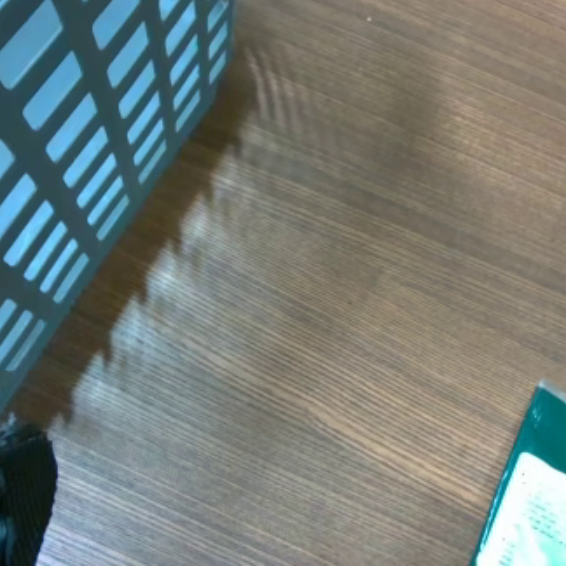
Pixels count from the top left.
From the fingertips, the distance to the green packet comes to 25.8 cm.
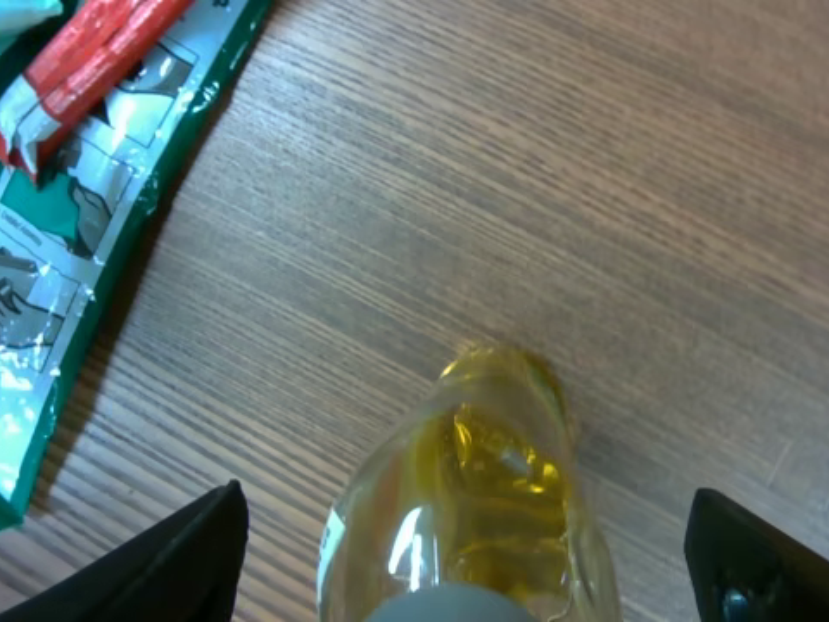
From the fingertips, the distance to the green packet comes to 21.3 cm.
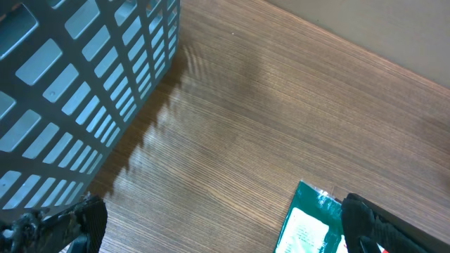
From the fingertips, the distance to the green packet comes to 26.0 cm.
